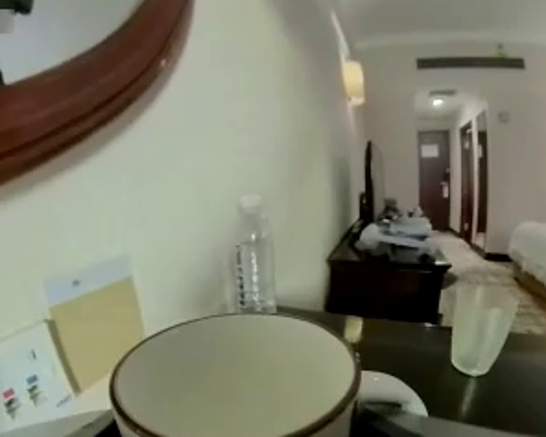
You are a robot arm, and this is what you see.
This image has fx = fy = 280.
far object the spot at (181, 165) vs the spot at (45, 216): the spot at (181, 165)
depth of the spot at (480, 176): 3.86 meters
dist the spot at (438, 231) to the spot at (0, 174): 5.15 meters
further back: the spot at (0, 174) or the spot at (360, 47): the spot at (360, 47)
